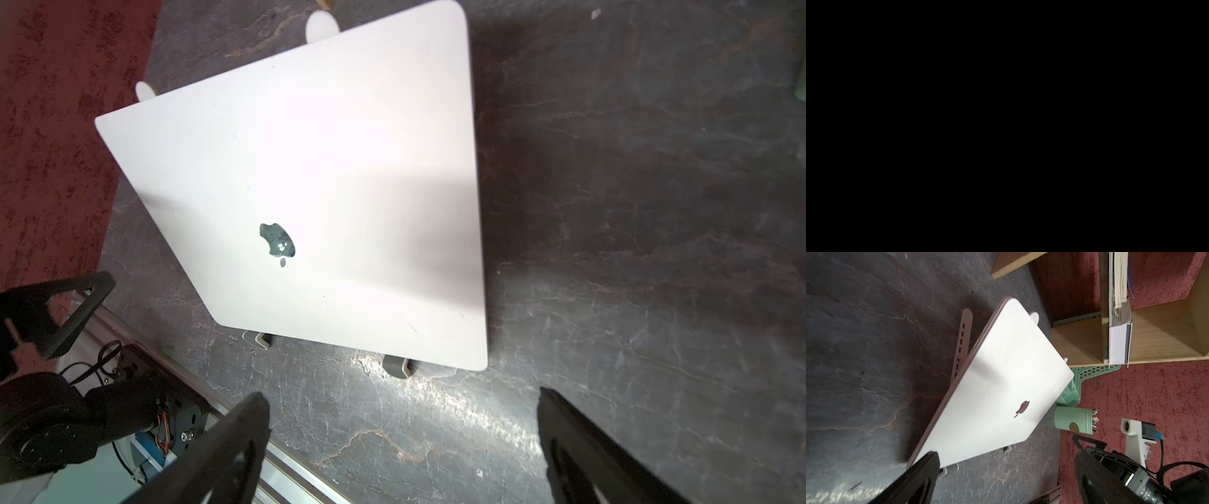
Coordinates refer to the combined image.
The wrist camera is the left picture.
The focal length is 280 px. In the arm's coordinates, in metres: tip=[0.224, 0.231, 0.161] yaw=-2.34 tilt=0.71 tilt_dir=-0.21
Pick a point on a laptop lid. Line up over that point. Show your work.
Laptop lid: pixel (305, 176)
Where the gripper would land: (468, 343)
Error right in the image ≈ -0.089 m
Error up in the image ≈ 0.105 m
Image right, in the arm's axes = (cos(yaw), sin(yaw)) = (cos(-2.34), sin(-2.34)) = (-0.696, -0.718)
Image up, in the arm's axes = (-sin(yaw), cos(yaw)) = (0.718, -0.696)
Move = error right × image right + error up × image up = -0.089 × (-0.696, -0.718) + 0.105 × (0.718, -0.696) = (0.137, -0.009) m
Target = tip + move = (0.224, 0.231) + (0.137, -0.009) = (0.361, 0.222) m
Distance to move = √(0.137² + (-0.009)²) = 0.137 m
Lined up already (within 0.02 m)? 0.137 ≥ 0.02, so no
